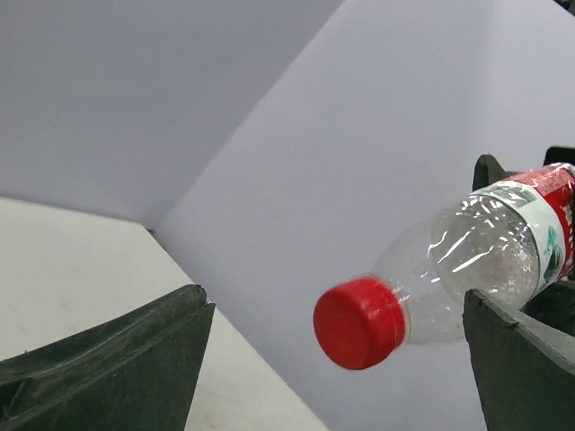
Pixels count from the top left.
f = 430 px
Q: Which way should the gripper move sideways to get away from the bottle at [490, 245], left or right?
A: Left
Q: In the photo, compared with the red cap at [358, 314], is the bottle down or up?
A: Up
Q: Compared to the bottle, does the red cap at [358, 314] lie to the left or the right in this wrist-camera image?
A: Left
